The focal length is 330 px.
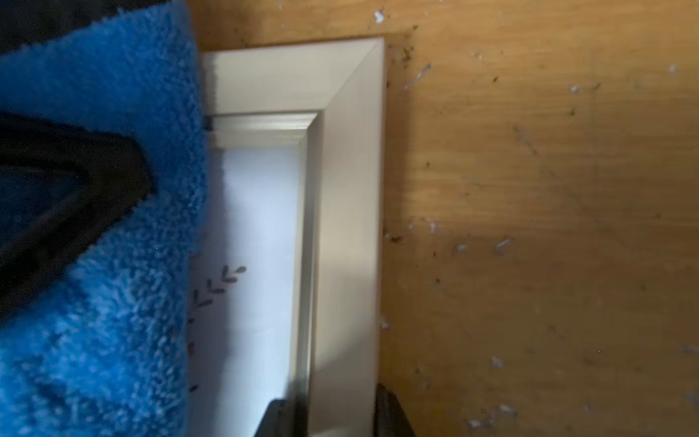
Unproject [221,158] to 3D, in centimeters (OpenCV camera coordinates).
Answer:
(-4.2, -1.8, 10.3)

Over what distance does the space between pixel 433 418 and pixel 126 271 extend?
9.1cm

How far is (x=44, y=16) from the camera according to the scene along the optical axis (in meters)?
0.07

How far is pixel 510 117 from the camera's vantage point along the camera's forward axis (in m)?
0.11

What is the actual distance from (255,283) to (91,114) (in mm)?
58

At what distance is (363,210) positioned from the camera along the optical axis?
0.09m

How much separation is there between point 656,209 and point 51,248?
0.495 feet

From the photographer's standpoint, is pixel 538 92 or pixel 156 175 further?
pixel 538 92

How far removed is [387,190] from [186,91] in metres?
0.07

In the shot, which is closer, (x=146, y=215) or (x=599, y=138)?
(x=146, y=215)

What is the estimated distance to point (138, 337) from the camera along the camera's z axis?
75 mm

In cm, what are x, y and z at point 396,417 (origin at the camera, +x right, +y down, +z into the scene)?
(1.0, 4.3, 7.7)

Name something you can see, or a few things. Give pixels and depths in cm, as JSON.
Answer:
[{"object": "cloth", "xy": [71, 292], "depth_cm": 6.9}]

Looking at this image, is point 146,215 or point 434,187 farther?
point 434,187

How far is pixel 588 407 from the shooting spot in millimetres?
95

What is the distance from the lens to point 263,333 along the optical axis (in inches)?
3.74

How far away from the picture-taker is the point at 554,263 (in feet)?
0.33

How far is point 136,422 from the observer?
7.4 centimetres
